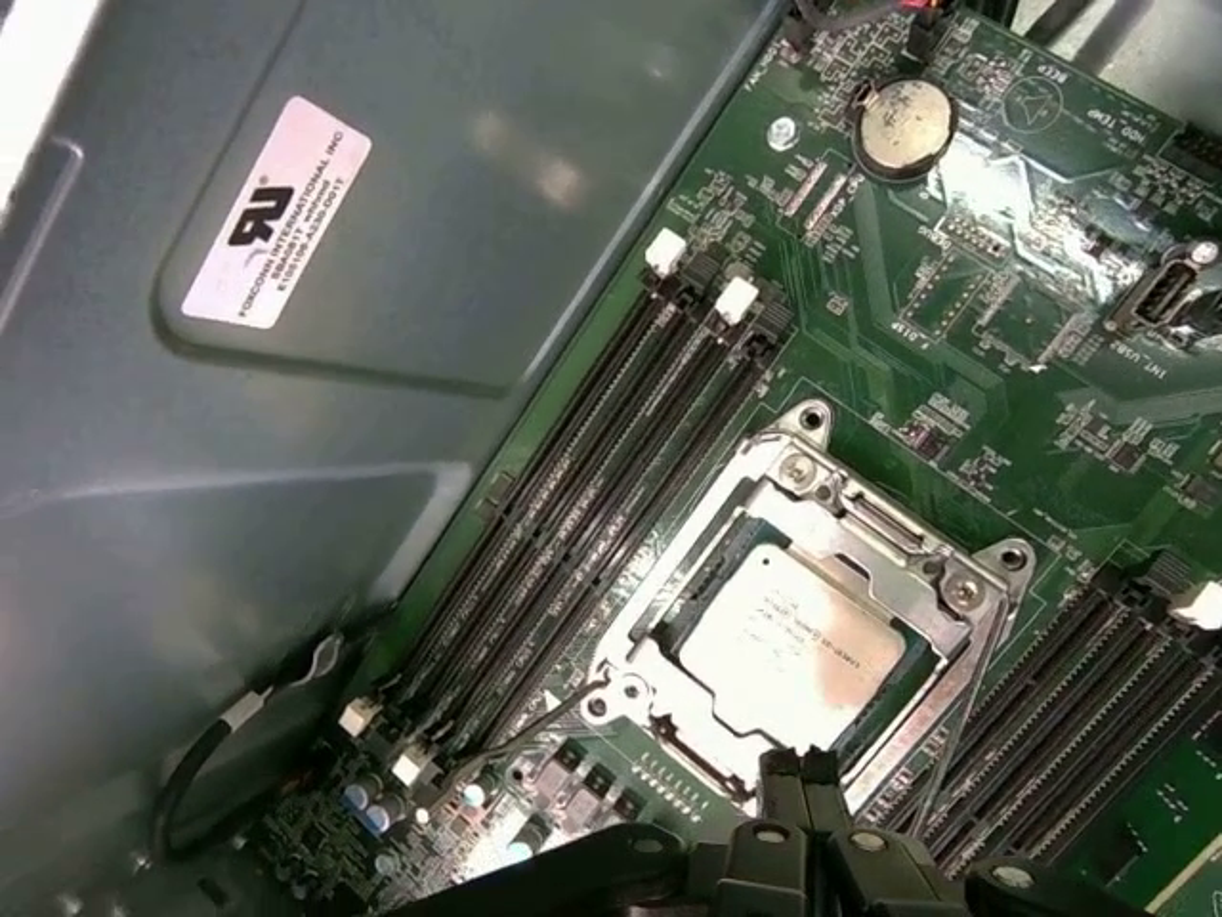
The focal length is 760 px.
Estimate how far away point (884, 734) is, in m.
0.174
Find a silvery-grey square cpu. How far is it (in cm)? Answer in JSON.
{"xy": [793, 648], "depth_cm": 17.9}
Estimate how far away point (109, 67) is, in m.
0.067
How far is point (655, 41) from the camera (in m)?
0.144
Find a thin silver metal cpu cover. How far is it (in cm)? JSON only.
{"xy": [974, 602], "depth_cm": 16.7}
